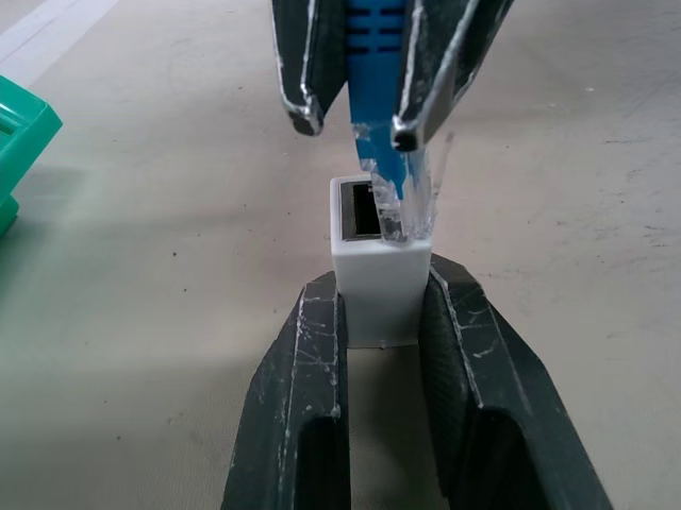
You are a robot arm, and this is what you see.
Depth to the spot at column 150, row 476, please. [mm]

About 79 mm.

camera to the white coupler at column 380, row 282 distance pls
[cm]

About 7.9 cm.

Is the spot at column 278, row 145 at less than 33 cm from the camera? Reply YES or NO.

YES.

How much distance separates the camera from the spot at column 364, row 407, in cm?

About 8.2 cm.

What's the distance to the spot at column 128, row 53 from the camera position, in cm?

About 20.4 cm.

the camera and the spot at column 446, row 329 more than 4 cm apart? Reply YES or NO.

YES.

